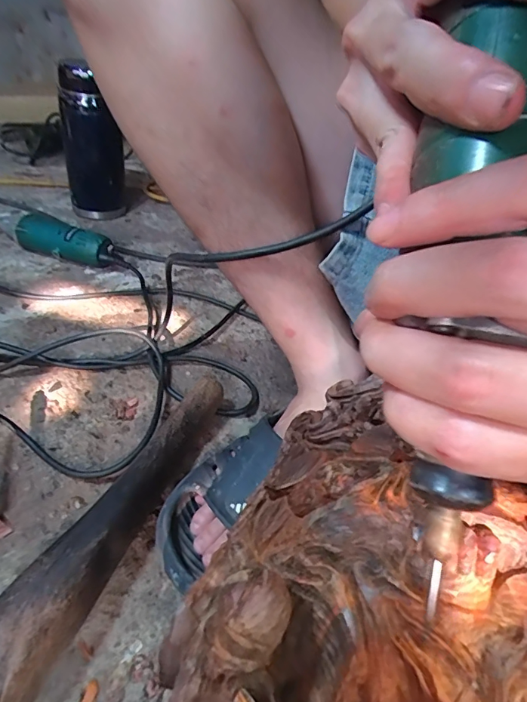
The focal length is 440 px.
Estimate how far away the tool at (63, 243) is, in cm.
67.5
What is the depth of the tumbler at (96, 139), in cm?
81.5
